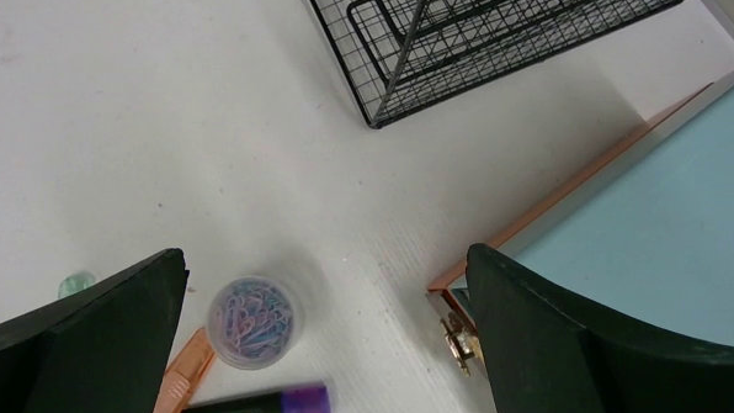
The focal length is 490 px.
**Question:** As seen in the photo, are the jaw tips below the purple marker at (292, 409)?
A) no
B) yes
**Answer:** A

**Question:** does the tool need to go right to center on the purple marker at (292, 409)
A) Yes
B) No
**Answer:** B

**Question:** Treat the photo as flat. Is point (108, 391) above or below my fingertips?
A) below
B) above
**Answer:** A

